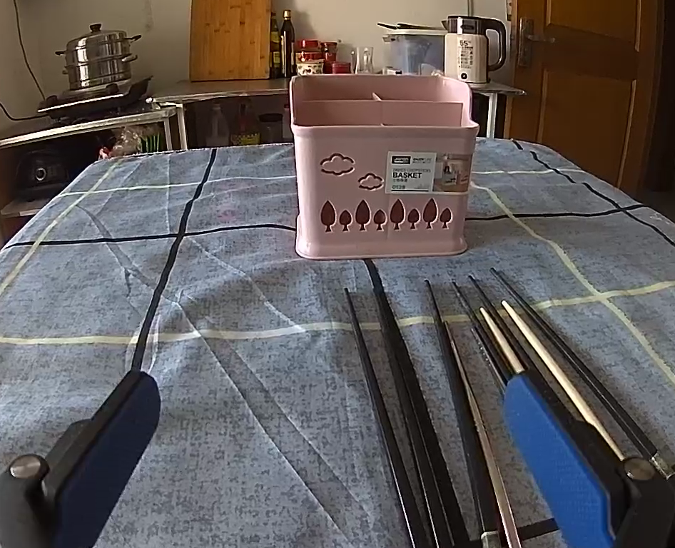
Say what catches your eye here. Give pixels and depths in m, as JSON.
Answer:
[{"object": "tabletop", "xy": [230, 331], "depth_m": 0.273}]

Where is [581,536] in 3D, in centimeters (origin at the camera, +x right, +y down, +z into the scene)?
(4.6, 5.0, 6.2)

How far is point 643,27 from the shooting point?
1288 millimetres

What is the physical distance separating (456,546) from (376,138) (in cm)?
26.8

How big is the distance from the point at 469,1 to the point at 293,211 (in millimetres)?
1623

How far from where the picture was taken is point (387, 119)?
1.149 ft

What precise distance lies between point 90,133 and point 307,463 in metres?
1.437

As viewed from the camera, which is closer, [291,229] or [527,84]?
[291,229]

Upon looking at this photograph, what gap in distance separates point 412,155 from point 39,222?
1.346ft

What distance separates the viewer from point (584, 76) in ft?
4.527

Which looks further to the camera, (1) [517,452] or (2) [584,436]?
(1) [517,452]

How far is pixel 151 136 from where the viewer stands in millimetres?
1246

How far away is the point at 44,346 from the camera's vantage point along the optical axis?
0.248m

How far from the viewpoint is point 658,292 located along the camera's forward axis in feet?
0.977

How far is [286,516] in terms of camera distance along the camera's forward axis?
0.164 m

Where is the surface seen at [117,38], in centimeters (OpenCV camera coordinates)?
(-72.7, -77.0, 116.5)

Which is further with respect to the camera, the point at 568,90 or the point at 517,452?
the point at 568,90

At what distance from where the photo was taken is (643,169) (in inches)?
65.21
